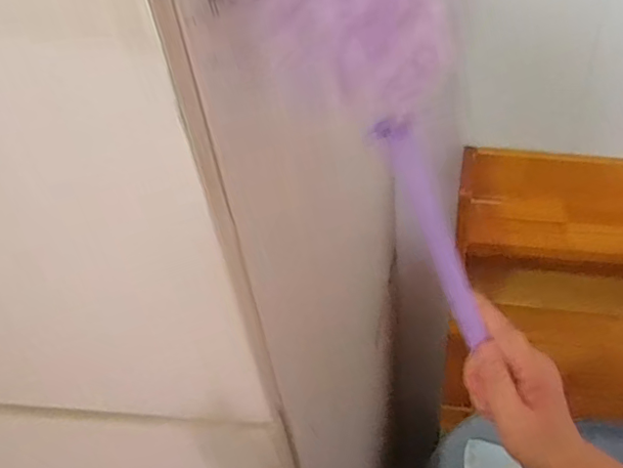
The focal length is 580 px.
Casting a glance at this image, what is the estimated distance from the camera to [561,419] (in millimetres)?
378

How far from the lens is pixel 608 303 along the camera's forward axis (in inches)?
31.62

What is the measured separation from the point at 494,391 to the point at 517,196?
1.600ft

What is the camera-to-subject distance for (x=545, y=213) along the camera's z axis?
81.4 centimetres

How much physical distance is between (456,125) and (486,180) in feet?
0.29

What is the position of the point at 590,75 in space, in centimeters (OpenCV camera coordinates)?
(36.4, -20.8, 71.1)

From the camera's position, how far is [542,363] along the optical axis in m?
0.39

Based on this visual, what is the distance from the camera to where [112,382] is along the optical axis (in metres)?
0.69

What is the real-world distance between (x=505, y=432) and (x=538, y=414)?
0.088 feet

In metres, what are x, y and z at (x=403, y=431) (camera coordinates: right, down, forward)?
(0.197, 0.415, 1.167)

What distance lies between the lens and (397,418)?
1.18 meters

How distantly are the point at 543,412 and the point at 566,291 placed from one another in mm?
489

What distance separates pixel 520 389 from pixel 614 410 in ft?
1.83

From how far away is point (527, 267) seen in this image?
0.82 m

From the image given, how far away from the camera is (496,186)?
0.80 meters

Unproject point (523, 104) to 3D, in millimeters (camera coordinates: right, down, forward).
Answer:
(298, -181, 780)

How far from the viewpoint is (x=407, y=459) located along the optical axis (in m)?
1.14
